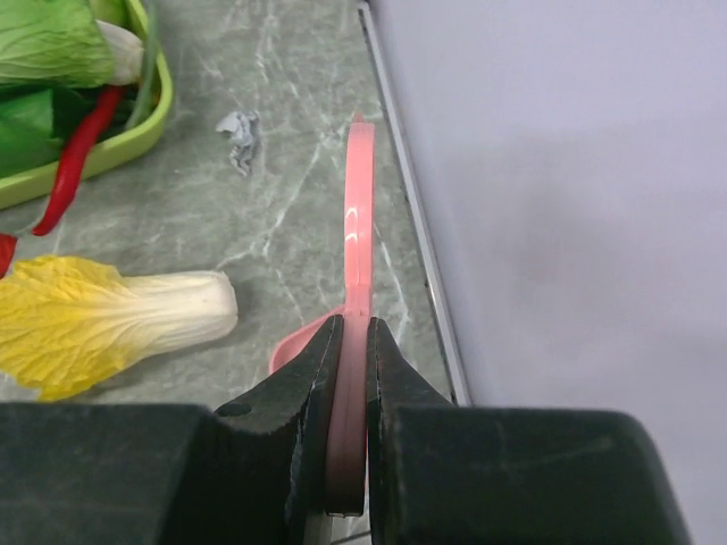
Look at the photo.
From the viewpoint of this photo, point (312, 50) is 59.4 centimeters away.
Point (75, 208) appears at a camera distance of 48.5 centimeters.
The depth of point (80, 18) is 36.9 centimeters.
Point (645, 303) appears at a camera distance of 30.0 centimeters.
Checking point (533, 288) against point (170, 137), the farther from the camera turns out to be point (170, 137).
